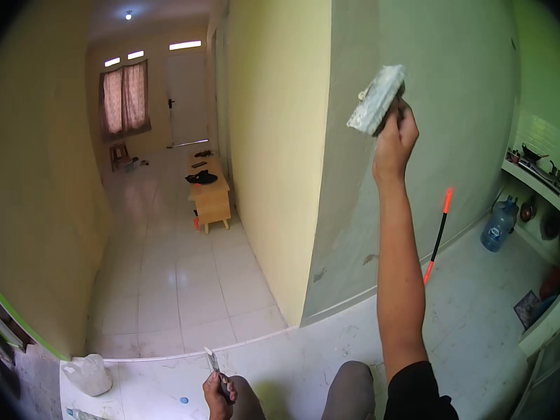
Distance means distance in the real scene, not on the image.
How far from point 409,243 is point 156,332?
1321 millimetres

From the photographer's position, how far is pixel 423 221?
863mm

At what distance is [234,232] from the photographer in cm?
179.6

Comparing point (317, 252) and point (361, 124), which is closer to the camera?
point (361, 124)

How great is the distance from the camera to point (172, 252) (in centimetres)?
152.7

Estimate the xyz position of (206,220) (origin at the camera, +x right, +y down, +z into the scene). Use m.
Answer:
(-0.597, 0.087, 1.672)

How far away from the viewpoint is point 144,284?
1222mm

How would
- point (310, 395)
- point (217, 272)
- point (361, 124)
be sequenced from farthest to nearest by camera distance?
1. point (217, 272)
2. point (310, 395)
3. point (361, 124)

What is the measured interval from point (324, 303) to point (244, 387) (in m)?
0.50

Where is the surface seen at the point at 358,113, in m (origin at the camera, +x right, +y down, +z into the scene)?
(0.124, -0.154, 0.301)

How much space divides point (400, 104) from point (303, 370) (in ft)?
3.18

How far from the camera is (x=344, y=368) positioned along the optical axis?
0.51 metres

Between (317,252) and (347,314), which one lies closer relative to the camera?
(317,252)

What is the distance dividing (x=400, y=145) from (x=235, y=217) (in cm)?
181.7

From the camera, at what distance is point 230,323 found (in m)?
1.06

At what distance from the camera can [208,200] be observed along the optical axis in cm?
157.7

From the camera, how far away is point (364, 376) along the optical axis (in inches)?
18.35

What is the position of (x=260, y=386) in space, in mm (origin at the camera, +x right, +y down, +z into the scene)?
(-83, 712, 649)

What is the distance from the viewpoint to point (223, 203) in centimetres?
159.2

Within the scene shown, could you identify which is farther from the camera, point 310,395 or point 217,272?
point 217,272

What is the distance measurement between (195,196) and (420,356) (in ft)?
5.41

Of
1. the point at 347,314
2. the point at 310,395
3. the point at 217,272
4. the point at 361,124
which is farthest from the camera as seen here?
the point at 217,272

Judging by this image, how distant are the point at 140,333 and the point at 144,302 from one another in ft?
0.74
